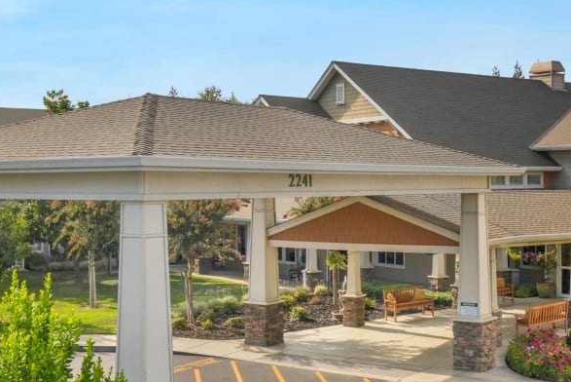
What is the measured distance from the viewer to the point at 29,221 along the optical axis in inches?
1335

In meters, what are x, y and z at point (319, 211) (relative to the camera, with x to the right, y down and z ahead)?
(1.02, 0.62, 22.73)

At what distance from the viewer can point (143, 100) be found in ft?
50.9

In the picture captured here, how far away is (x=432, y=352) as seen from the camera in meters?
21.6

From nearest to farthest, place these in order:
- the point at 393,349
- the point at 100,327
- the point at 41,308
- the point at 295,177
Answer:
the point at 41,308, the point at 295,177, the point at 393,349, the point at 100,327

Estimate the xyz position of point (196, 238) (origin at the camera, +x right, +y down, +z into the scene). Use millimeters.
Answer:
(-3096, 1636, 26636)

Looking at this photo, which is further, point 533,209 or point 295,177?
point 533,209

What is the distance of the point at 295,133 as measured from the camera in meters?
16.5

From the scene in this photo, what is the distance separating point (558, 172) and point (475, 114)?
15.5 ft

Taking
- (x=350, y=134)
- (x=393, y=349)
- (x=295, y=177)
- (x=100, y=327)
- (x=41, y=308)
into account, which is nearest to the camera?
(x=41, y=308)

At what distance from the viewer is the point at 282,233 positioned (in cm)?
2289

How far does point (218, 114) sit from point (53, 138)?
3566mm

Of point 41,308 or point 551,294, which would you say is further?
point 551,294

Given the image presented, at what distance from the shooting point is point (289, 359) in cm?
2115

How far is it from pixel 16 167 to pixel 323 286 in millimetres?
21315

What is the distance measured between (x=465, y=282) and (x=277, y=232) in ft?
19.7

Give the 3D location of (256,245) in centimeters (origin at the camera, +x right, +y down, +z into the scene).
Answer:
(-86, 160, 2268)

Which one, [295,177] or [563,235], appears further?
[563,235]

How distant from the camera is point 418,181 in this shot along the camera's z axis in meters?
17.6

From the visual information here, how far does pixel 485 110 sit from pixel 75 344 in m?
30.3

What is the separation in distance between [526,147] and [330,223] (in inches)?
610

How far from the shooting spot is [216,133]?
14147 millimetres

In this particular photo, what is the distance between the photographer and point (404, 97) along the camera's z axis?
34322mm
